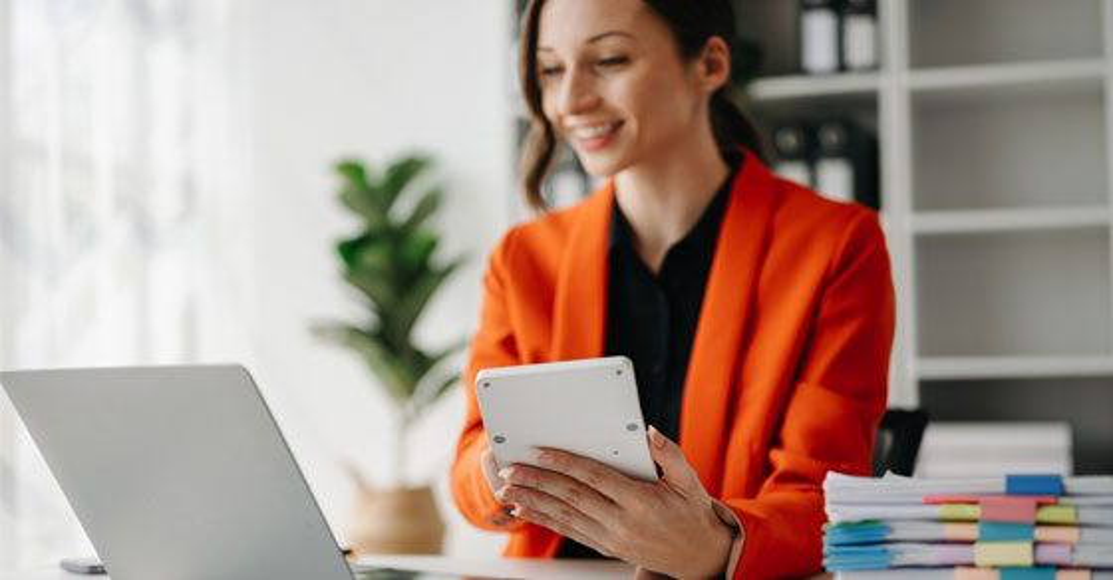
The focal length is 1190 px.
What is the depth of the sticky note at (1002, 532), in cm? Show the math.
Edges: (978, 531), (1034, 531)
Real span ≈ 4.1 cm
Apparent span = 1034 - 978 = 56 px
Distance = focal length · real span / apparent span = 1190 · 4.1 / 56 = 87.1 cm
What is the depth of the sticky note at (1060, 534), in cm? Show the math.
Edges: (1034, 534), (1080, 535)
Real span ≈ 3.4 cm
Apparent span = √((1080 - 1034)² + (535 - 534)²) = 46 px
Distance = focal length · real span / apparent span = 1190 · 3.4 / 46 = 88.0 cm
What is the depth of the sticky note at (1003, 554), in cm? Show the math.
Edges: (973, 555), (1034, 553)
Real span ≈ 4.4 cm
Apparent span = √((1034 - 973)² + (555 - 553)²) = 61 px
Distance = focal length · real span / apparent span = 1190 · 4.4 / 61 = 85.8 cm
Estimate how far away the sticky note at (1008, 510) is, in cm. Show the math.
Edges: (979, 508), (1037, 510)
Real span ≈ 4.2 cm
Apparent span = √((1037 - 979)² + (510 - 508)²) = 58 px
Distance = focal length · real span / apparent span = 1190 · 4.2 / 58 = 86.2 cm
